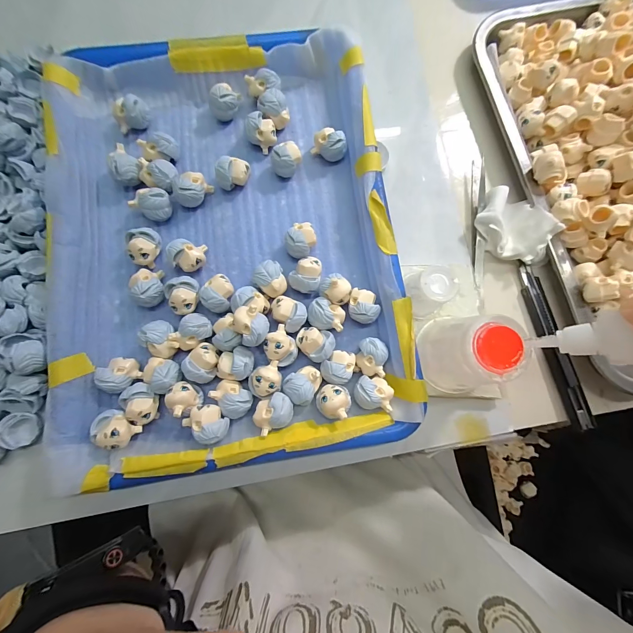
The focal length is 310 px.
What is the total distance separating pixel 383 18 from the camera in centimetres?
29.9

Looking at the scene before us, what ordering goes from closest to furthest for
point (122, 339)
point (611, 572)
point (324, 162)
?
point (122, 339) < point (324, 162) < point (611, 572)

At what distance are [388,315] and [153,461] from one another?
0.188m

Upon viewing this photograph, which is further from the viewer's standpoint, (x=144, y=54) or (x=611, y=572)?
(x=611, y=572)

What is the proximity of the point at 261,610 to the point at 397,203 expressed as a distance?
31.1 cm

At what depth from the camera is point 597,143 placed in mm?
246

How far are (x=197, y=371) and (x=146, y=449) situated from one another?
6.1cm

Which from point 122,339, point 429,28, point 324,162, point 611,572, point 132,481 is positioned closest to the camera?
point 132,481

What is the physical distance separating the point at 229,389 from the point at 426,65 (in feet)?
1.128

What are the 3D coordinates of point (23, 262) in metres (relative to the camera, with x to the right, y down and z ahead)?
(-0.221, -0.041, 0.231)

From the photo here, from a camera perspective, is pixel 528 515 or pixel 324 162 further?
pixel 528 515

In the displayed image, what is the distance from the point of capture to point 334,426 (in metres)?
0.212

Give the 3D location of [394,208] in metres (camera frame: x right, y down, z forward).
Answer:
(0.068, -0.095, 0.268)

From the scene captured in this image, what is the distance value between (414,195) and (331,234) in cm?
8.6

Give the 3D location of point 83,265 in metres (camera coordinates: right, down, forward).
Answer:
(-0.172, -0.038, 0.227)

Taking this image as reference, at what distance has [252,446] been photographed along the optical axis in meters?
0.204

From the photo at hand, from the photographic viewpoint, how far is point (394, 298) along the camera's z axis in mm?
224

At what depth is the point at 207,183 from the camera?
25.0cm

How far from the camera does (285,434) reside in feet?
0.690

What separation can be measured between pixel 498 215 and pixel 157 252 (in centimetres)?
27.1

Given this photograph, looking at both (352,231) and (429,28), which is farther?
(429,28)

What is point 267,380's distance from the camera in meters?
0.211

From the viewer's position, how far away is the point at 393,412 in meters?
0.216
